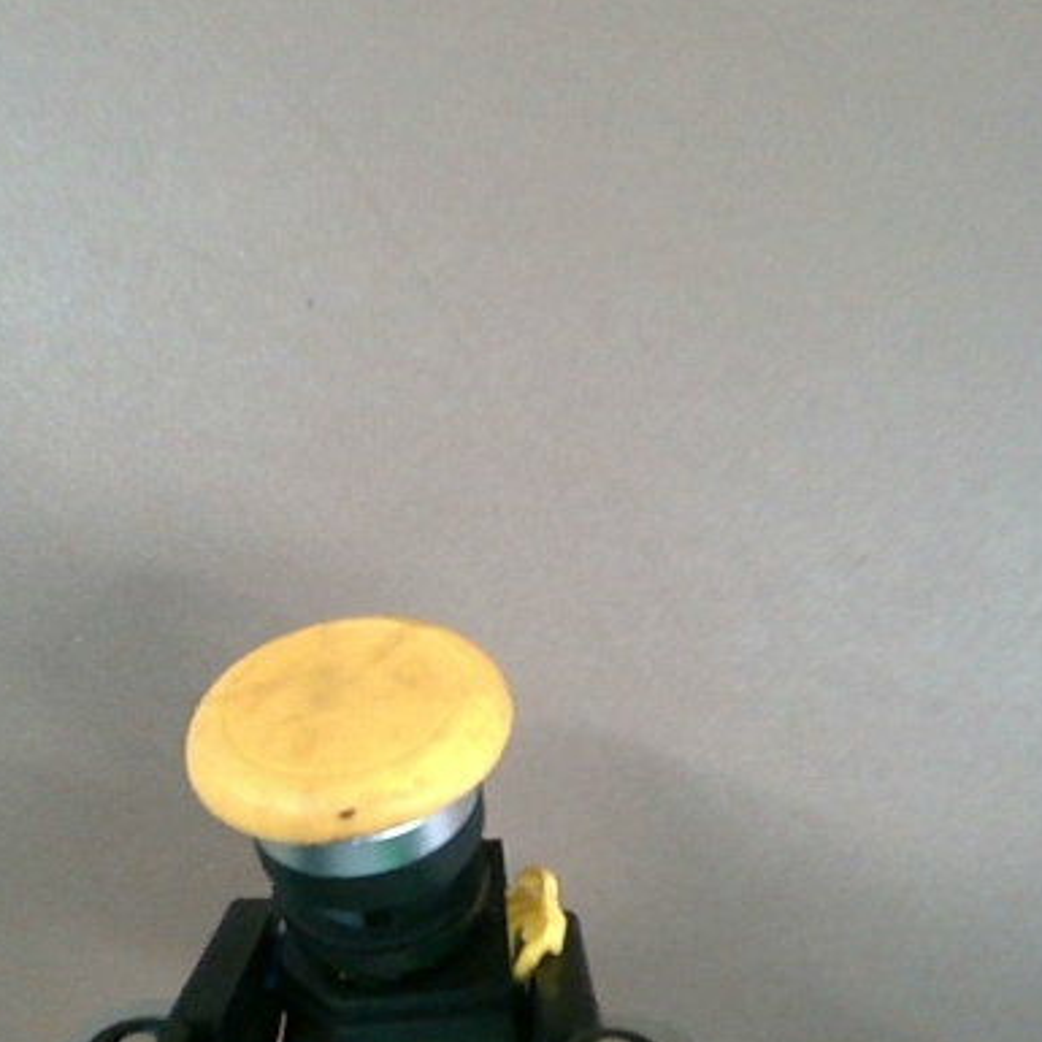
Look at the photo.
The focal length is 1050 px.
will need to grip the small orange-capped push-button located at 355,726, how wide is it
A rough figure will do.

Approx. 4 centimetres.

